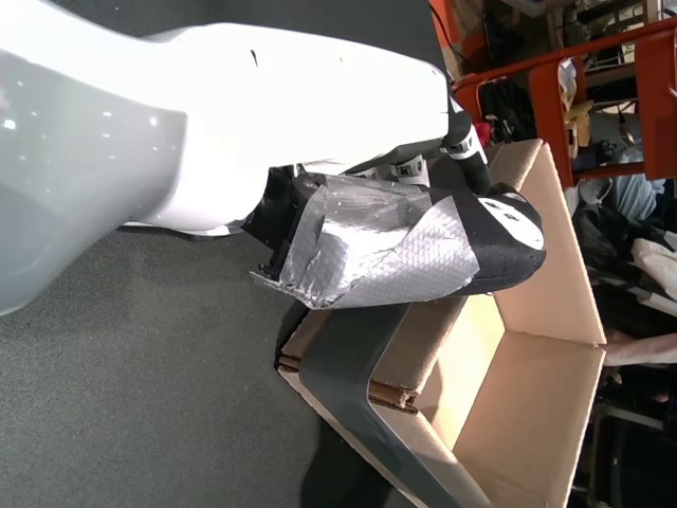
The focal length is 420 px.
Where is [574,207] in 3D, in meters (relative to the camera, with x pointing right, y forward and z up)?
(0.986, 1.769, 0.187)

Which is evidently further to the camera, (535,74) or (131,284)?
(535,74)

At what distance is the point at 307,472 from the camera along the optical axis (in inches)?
10.73

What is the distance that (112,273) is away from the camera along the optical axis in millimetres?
187

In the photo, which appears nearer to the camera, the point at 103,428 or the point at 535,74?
the point at 103,428

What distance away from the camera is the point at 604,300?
1.75m

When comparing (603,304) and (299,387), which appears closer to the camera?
(299,387)

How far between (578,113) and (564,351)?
135.0cm

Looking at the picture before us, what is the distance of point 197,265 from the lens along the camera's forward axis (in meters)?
0.22

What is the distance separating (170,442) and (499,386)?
34.9 centimetres

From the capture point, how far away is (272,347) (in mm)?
253

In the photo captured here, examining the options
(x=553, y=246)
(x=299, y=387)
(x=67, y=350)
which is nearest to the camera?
(x=67, y=350)

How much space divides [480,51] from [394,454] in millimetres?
2283

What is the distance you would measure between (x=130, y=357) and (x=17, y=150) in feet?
0.45

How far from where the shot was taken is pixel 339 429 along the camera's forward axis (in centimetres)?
27.4

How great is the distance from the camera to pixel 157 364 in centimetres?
20.2

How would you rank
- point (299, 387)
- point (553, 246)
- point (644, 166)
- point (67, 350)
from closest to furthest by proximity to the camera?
1. point (67, 350)
2. point (299, 387)
3. point (553, 246)
4. point (644, 166)

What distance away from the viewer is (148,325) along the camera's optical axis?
0.652ft

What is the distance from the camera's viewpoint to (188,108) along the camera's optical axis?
9.7 cm

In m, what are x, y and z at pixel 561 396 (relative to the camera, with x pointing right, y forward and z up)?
(0.213, 0.406, -0.139)

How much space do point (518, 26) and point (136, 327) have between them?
266.9cm

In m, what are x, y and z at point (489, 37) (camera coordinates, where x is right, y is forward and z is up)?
(0.754, 2.131, 1.091)

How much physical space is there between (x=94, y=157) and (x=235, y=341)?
164 millimetres
